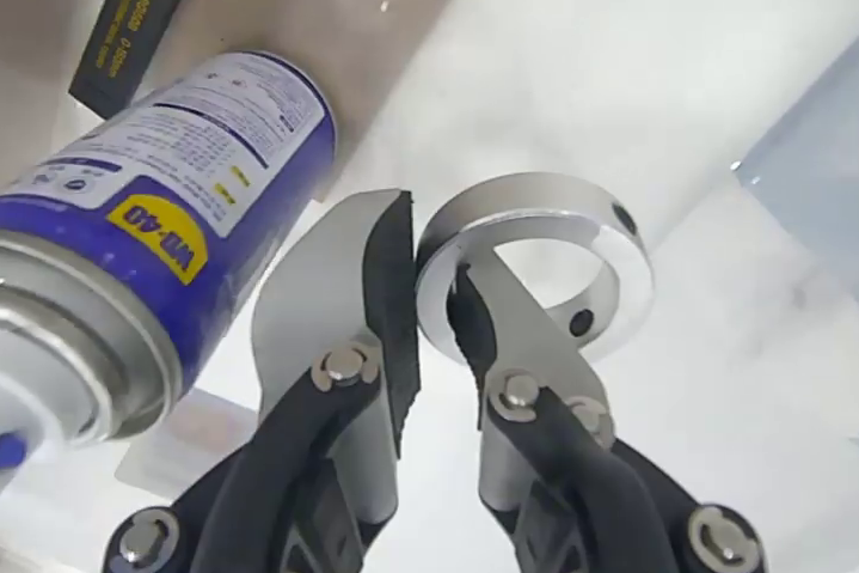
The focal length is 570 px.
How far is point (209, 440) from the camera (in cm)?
14.9
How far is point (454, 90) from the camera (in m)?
0.154
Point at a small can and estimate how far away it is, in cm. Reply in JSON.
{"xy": [72, 305], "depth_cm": 7.7}
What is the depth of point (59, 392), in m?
0.075
